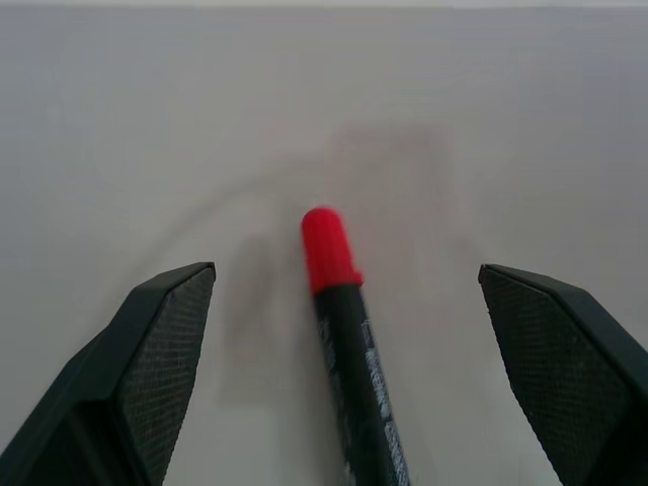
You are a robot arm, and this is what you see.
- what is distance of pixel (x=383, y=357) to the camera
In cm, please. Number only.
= 14.8
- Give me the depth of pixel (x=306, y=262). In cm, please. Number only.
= 16.3
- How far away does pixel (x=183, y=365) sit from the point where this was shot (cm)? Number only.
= 8.0
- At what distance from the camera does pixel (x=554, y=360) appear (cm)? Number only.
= 7.2
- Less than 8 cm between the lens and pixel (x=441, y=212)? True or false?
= false
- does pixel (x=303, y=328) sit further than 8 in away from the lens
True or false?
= false
